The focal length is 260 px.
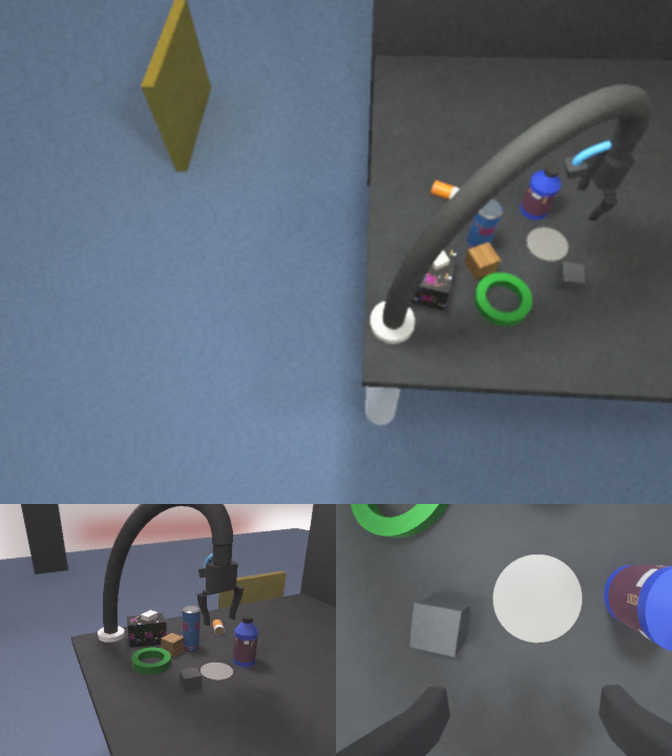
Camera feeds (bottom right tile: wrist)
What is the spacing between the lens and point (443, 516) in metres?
0.249

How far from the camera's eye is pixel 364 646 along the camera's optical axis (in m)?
0.289

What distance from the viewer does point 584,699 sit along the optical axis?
0.937ft

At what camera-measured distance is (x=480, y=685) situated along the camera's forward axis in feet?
0.950

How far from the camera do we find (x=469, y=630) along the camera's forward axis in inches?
10.85

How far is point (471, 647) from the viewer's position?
280 millimetres

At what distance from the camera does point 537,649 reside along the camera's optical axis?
0.904ft

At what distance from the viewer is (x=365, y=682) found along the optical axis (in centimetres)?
30.1

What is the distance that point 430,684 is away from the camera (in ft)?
0.964

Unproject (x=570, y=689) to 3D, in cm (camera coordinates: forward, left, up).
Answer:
(28.4, -7.6, -6.7)
